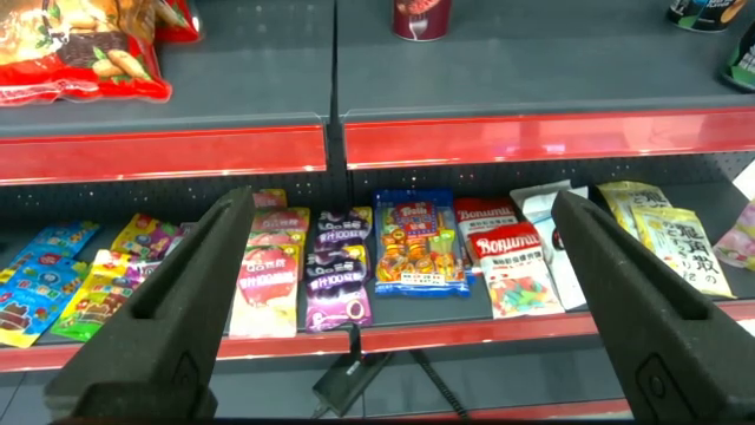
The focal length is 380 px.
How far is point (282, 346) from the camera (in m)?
0.603
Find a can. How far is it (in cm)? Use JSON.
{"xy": [426, 24], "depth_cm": 39.9}
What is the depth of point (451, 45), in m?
0.402
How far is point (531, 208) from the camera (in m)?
0.686
